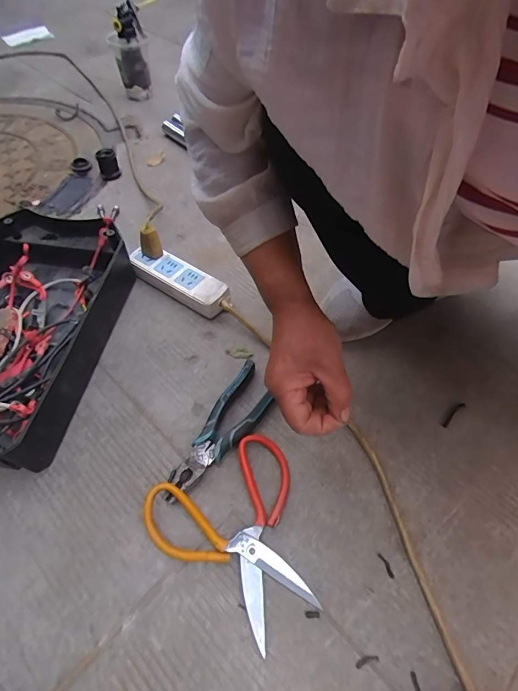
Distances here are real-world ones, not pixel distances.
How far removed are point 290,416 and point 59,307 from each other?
42.1cm

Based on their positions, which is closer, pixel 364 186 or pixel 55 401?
pixel 364 186

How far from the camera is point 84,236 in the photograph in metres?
0.596

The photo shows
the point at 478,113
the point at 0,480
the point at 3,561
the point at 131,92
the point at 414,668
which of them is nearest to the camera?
the point at 478,113

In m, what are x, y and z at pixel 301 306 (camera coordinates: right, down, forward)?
(0.038, -0.035, 0.344)

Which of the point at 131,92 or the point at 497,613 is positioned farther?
the point at 131,92

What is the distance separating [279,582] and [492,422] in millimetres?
332

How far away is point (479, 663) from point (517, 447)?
9.39 inches

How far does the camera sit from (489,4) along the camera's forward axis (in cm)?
15.5

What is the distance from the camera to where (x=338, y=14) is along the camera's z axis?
0.184m

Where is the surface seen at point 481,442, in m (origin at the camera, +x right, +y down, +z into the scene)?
(0.279, 0.121, 0.480)

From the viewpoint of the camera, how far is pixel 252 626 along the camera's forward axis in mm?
368

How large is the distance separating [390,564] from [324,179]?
38.2 centimetres

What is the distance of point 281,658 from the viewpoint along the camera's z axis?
1.184 feet

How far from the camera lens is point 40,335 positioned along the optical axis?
0.527 meters

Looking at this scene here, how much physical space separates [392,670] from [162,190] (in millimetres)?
794

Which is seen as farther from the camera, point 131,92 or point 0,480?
point 131,92

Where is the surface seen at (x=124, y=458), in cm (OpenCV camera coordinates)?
(-16.1, 13.5, 45.9)

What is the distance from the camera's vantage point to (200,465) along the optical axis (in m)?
0.441

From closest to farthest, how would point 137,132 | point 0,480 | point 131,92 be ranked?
point 0,480
point 137,132
point 131,92

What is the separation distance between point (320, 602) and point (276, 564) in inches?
2.12

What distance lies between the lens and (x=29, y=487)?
442mm

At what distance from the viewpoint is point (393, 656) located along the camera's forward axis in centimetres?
36.0
